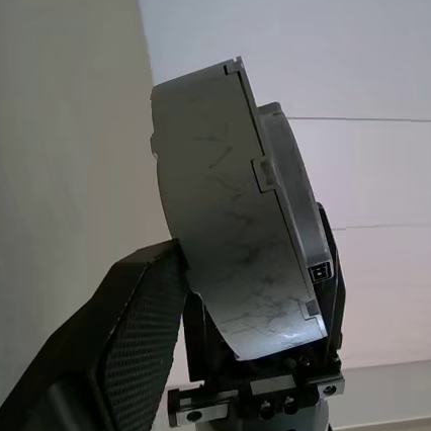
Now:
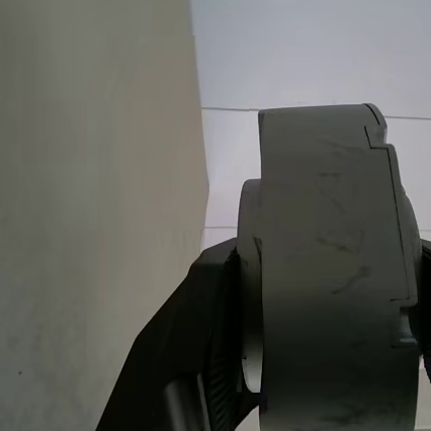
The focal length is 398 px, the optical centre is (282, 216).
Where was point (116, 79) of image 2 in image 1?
[60, 92]
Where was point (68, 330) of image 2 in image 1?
[17, 321]
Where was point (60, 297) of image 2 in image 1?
[7, 290]
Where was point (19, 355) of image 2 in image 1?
out of view
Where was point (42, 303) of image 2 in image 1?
out of view
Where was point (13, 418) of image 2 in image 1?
out of view
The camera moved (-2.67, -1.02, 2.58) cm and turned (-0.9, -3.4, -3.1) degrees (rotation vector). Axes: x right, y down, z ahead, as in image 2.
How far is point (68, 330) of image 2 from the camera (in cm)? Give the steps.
Same point in image 1: (17, 321)
Lens distortion: too large to triangulate
Depth by eye ≈ 18.7 cm
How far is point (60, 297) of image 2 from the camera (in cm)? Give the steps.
Same point in image 1: (7, 290)
Lens distortion: too large to triangulate
Depth by eye ≈ 17.9 cm
